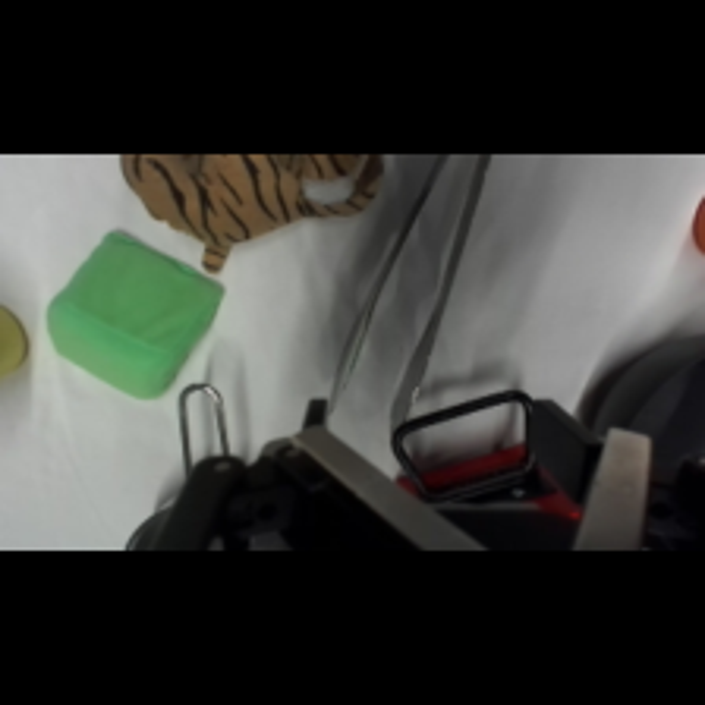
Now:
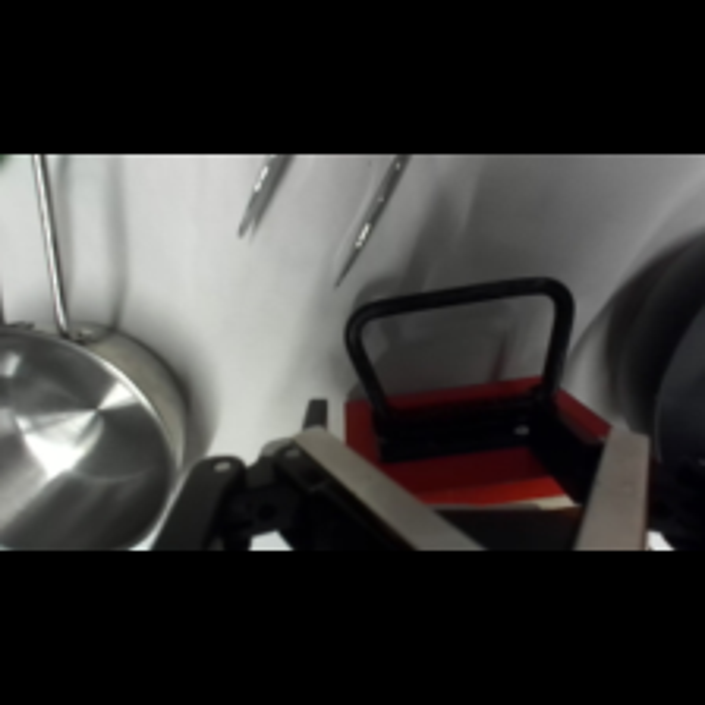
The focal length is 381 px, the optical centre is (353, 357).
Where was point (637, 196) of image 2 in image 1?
[577, 341]
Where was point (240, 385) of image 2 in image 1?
hidden
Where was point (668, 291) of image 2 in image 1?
[606, 408]
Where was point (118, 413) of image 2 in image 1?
hidden
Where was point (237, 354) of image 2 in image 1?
hidden
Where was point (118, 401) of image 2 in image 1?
hidden
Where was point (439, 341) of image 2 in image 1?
[462, 447]
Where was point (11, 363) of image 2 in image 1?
hidden
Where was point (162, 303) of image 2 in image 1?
hidden
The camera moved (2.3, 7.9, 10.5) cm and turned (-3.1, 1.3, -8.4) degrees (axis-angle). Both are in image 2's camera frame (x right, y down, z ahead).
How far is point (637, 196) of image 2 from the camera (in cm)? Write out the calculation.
In image 1: (577, 341)
Lens distortion: small
With the camera's turn undone = (577, 341) rotated by (3.1, -1.3, 8.4) degrees = (567, 353)
Parallax in y = 353 - 196 = 157 px
Pixels from centre = 353 - 357 = -4 px
Depth = (focal length × move down - pixels from centre × move ahead) / parallax = (381 × 7.9 - (-4) × 10.5) / 157 = (3009.9 - (-42)) / 157 = 3051.9 / 157 = 19.4 cm
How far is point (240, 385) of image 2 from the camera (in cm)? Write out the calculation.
In image 1: hidden, so can't triangulate
Depth by eye ≈ 22.2 cm
